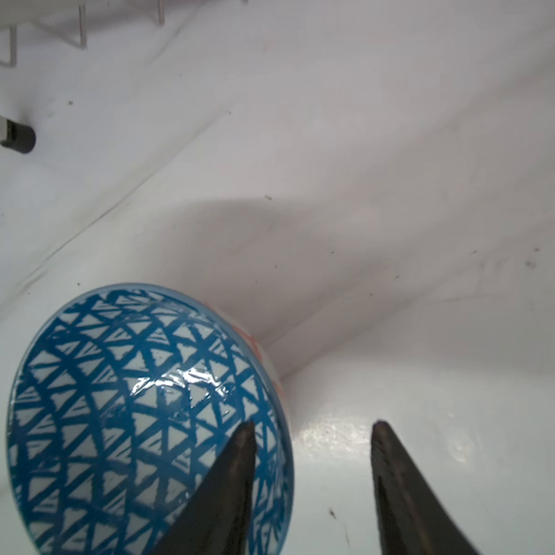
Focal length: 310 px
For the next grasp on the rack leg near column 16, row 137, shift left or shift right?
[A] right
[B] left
B
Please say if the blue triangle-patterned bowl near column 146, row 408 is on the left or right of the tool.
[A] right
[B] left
B
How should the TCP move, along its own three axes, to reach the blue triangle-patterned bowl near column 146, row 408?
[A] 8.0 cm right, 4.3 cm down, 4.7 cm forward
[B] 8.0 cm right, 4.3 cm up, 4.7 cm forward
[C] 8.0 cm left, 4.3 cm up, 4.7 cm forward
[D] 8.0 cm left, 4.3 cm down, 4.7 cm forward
D
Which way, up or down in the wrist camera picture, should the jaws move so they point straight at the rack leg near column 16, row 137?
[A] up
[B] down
A
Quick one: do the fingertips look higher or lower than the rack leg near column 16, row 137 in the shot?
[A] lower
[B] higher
A
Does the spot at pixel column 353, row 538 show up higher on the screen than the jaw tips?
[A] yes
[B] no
B
